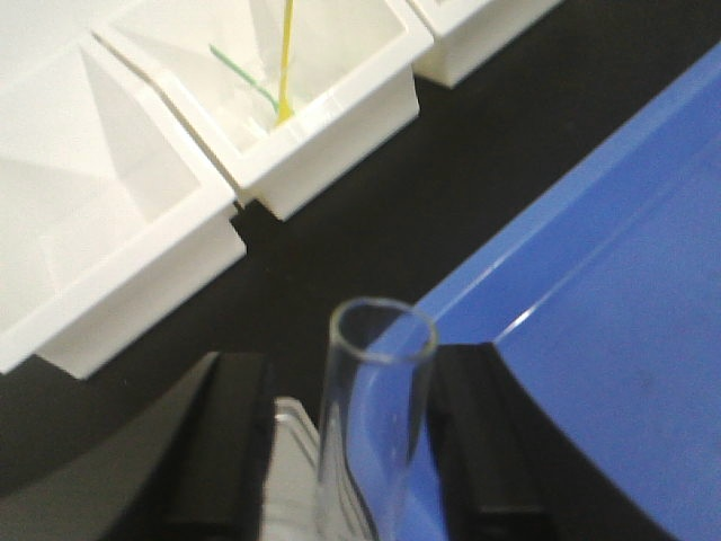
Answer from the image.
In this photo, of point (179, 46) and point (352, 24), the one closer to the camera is point (352, 24).
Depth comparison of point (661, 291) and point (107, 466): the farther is point (661, 291).
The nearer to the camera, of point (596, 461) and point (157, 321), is point (596, 461).
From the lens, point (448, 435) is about 8.5 cm away.
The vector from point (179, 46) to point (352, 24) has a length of 17.6 cm.
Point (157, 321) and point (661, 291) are 28.3 cm apart.
